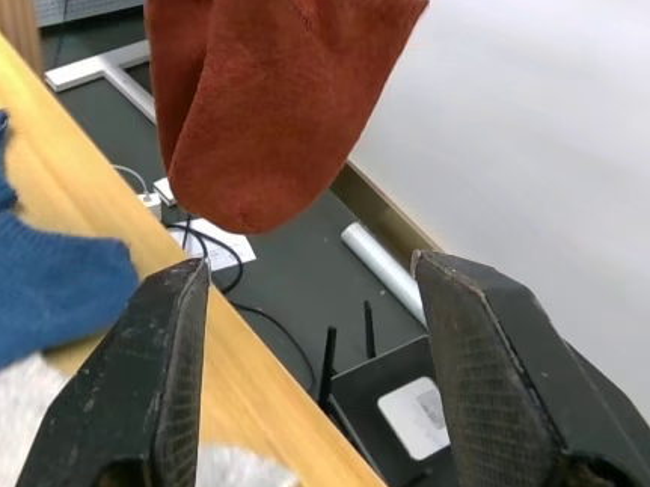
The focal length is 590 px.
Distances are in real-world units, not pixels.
The distance separating point [100, 157] and point [15, 350] is roughly one hundred thirty-seven millimetres.
The estimated depth of point [368, 24] from the camera is two hundred thirty-two millimetres.
Point [264, 368] has a depth from the camera of two hundred eighty millimetres.
Of point [516, 371] and point [448, 359], the one in front from the camera's view is point [516, 371].
The camera sees point [15, 350] at a depth of two hundred forty-eight millimetres.
